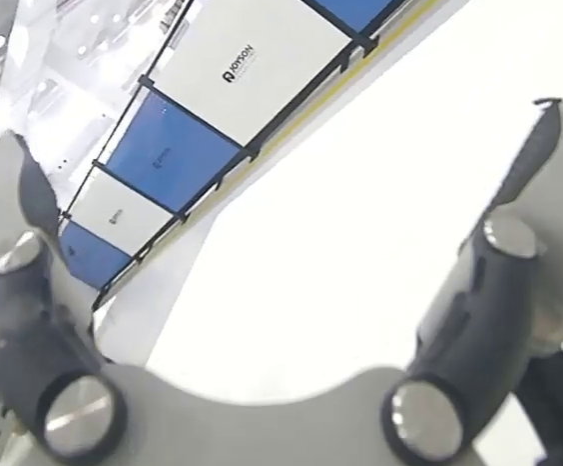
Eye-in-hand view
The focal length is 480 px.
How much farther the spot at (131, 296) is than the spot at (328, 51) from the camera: 1.67 metres.
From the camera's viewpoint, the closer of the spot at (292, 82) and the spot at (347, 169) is the spot at (347, 169).
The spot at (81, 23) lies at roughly 7.11 metres from the camera.
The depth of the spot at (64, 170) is 7.34 metres.
